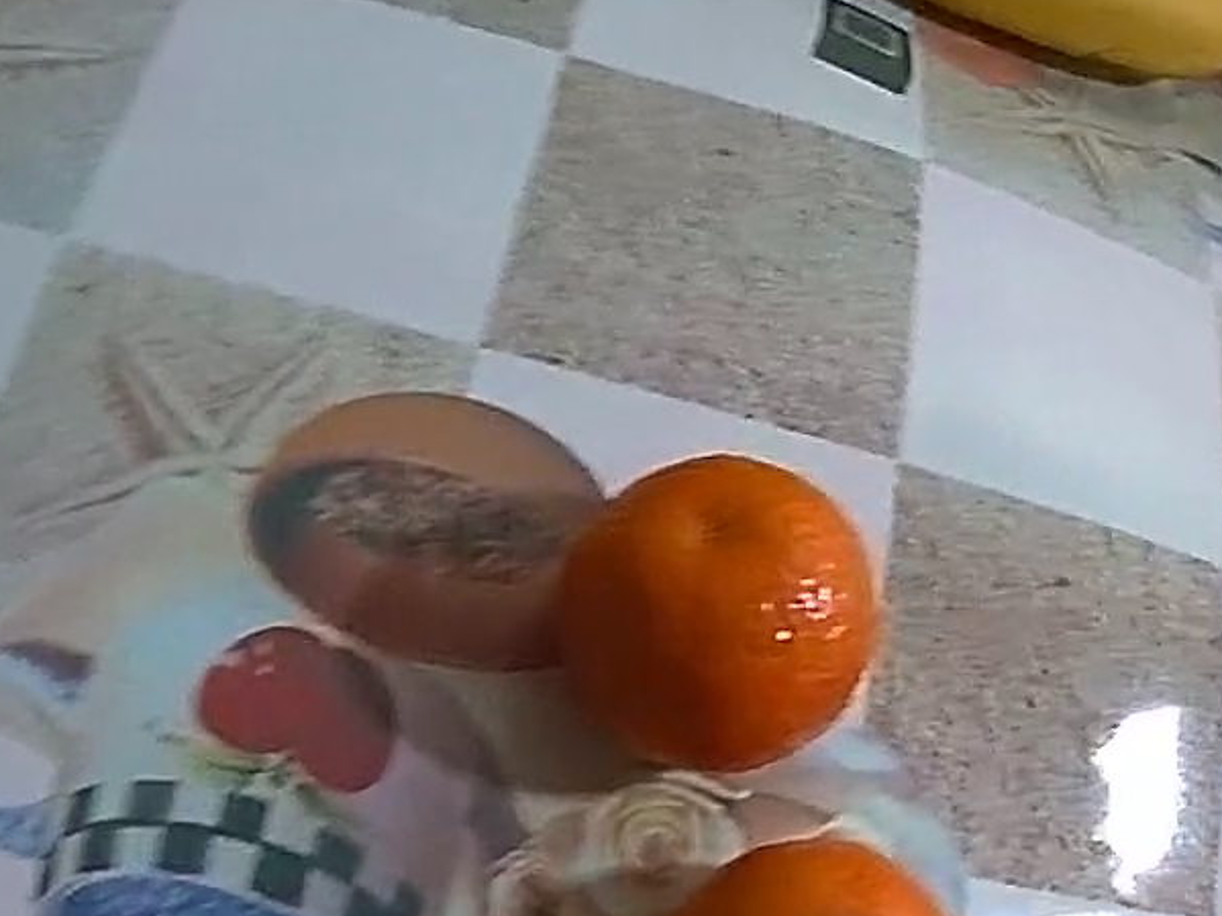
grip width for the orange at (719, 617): 4 cm
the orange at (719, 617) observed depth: 14 cm
